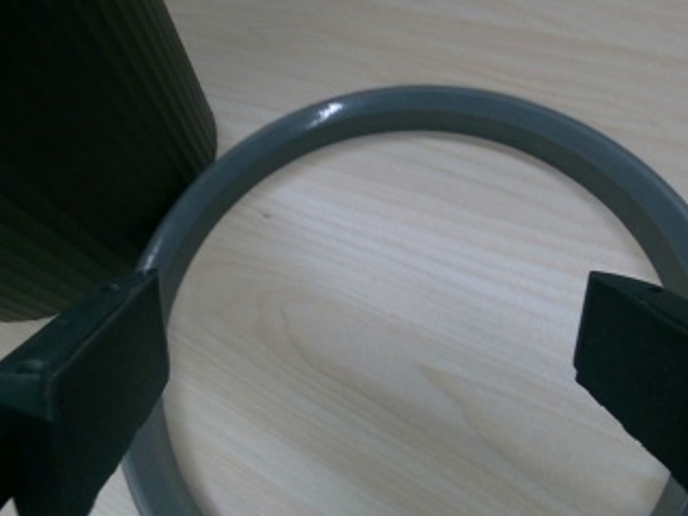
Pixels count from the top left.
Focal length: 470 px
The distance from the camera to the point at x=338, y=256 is 23 centimeters.
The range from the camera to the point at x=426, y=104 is 25 centimeters.
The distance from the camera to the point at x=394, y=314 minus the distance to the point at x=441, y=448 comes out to 3 centimeters.
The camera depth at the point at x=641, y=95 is 25 centimeters.
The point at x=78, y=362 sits 6 centimeters from the camera.
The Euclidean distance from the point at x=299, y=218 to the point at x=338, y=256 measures 3 centimeters.
